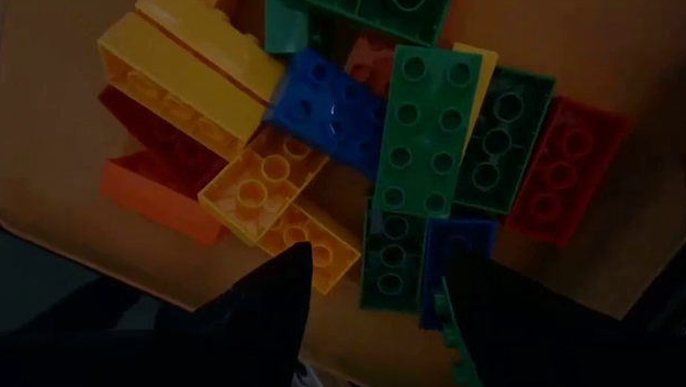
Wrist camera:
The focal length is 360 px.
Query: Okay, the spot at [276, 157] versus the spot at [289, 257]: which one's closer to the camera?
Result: spot at [289, 257]
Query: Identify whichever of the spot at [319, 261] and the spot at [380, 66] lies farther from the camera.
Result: spot at [319, 261]
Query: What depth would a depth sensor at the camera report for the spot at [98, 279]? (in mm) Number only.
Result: 224
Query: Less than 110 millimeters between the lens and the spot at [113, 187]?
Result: Nope.
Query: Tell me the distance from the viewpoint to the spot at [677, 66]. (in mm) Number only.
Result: 160
